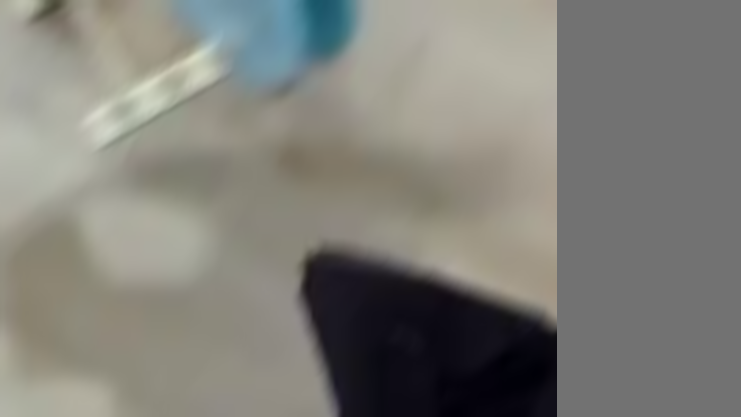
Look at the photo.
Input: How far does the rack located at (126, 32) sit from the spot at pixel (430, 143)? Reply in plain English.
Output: Estimated: 152 mm.
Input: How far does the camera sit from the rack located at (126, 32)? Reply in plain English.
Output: I'd estimate 474 mm.
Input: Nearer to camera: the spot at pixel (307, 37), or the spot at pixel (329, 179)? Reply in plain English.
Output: The spot at pixel (307, 37) is closer to the camera.
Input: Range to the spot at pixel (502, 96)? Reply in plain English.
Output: Around 510 mm.
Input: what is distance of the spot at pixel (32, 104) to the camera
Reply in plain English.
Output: Maybe 467 mm.
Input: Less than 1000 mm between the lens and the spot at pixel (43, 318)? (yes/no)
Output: Yes
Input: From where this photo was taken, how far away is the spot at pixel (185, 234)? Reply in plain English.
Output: It's roughly 483 mm from the lens.
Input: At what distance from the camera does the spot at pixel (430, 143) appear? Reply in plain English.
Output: It's about 504 mm away.
